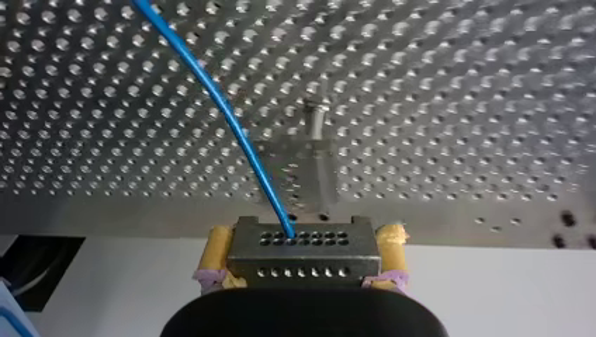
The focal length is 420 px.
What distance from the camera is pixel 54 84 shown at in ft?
1.091

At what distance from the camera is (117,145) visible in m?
0.367

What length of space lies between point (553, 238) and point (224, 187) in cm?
30.1

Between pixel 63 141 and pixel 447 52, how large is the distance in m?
0.321

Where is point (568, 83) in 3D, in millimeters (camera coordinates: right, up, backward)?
(180, 65, -284)

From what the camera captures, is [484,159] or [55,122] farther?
[55,122]

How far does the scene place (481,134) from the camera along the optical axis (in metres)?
0.318

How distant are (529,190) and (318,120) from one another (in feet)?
0.615

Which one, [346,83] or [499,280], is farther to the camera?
[499,280]

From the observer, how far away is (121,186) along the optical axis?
401 mm

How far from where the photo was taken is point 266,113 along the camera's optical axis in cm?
33.0

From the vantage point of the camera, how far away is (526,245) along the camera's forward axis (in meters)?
0.394

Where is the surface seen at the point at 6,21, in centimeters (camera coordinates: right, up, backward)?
(-20.9, 11.3, -30.0)

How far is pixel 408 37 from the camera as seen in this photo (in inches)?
10.86

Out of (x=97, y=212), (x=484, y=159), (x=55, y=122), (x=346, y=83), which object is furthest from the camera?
(x=97, y=212)

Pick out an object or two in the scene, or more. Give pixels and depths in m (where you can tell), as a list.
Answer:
- metal connector block (302, 259)
- clipped post (319, 127): 0.310 m
- blue cable (227, 106)

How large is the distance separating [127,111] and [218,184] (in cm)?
10.0

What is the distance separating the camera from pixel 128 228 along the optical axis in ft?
1.456
